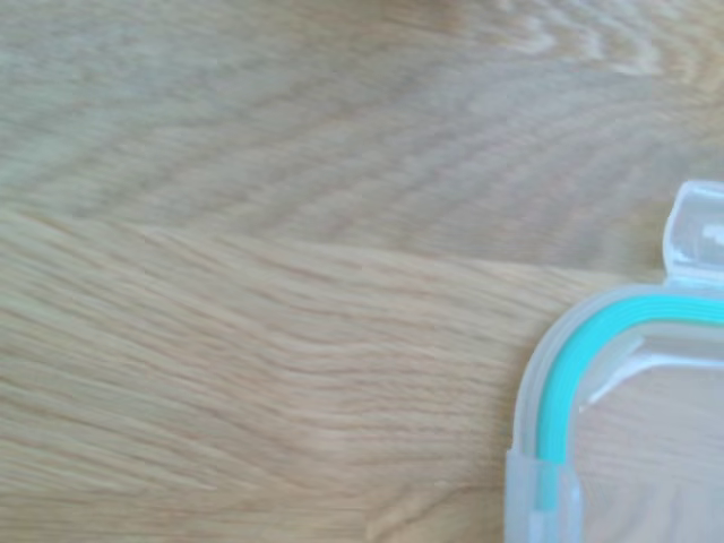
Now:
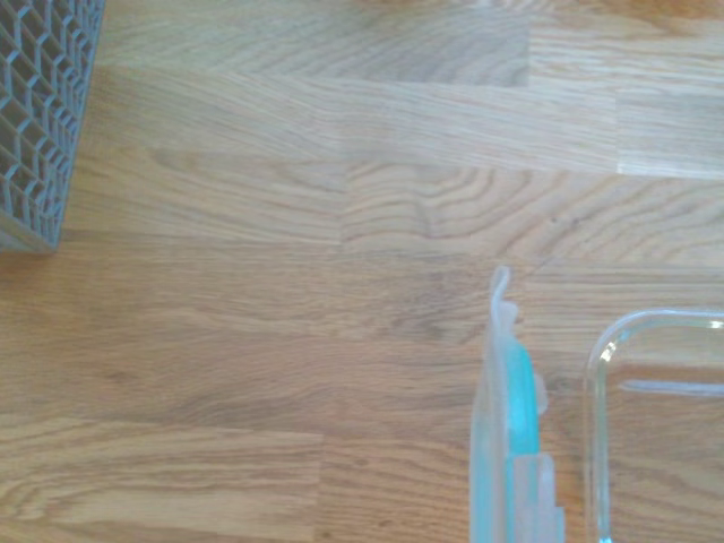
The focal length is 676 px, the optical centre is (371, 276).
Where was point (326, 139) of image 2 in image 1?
[308, 426]
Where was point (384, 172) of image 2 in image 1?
[455, 513]
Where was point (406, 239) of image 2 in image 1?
out of view
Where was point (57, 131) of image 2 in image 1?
out of view
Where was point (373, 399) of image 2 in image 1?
out of view
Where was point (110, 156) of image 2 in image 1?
out of view
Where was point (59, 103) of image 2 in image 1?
out of view
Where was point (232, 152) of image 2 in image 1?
[19, 485]
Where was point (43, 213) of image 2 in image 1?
out of view
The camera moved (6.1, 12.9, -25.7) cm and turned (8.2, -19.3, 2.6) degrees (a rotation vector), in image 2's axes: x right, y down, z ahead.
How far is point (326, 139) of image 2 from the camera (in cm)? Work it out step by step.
In image 1: (308, 426)
Lens distortion: small
Corrected for the turn = (308, 426) rotated by (-8.2, 19.3, -2.6) degrees = (552, 536)
Parallax in y = 536 - 139 = 397 px
Pixels from centre = 536 - 276 = 260 px
Depth = (focal length × move down - pixels from centre × move ahead) / parallax = (676 × 12.9 - 260 × (-25.7)) / 397 = (8720.4 - (-6682)) / 397 = 15402.4 / 397 = 38.8 cm
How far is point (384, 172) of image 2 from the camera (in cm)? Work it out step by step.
In image 1: (455, 513)
Lens distortion: small
Corrected for the turn = (455, 513) rotated by (-8.2, 19.3, -2.6) degrees = (738, 654)
Parallax in y = 654 - 172 = 482 px
Pixels from centre = 654 - 276 = 378 px
Depth = (focal length × move down - pixels from centre × move ahead) / parallax = (676 × 12.9 - 378 × (-25.7)) / 482 = (8720.4 - (-9714.6)) / 482 = 18435 / 482 = 38.2 cm
